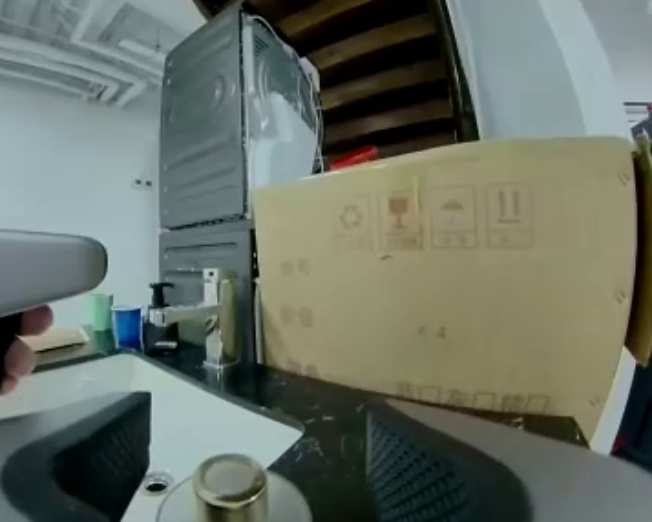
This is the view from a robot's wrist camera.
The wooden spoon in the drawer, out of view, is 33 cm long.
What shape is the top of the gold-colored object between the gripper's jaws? Its top is round.
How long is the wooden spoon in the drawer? The wooden spoon is 33 cm long.
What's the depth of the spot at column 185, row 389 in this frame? 37.3 centimeters.
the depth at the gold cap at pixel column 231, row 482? 8.4 centimeters.
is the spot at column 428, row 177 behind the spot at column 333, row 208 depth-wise No.
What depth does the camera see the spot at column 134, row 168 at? 213.4 centimeters.
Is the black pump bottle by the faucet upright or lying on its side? The black pump bottle is upright.
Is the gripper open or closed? The gripper is open.
